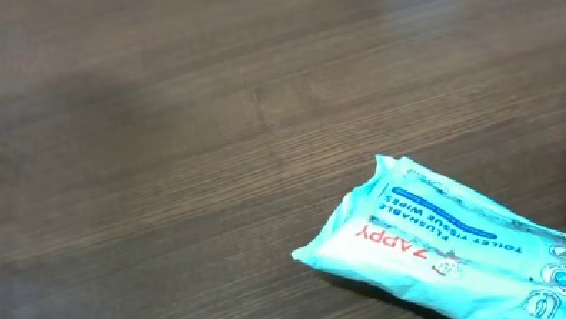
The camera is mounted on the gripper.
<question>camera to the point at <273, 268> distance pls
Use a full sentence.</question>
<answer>From where the picture was taken, the point at <273, 268> is about 23.0 cm away.</answer>
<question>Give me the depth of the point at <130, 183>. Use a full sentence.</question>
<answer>In camera coordinates, the point at <130, 183> has a depth of 29.0 cm.</answer>
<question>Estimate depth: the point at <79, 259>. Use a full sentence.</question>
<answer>From the lens, the point at <79, 259> is about 25.5 cm away.</answer>
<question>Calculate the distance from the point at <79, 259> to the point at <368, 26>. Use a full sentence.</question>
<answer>From the point at <79, 259> to the point at <368, 26> it is 26.9 cm.</answer>
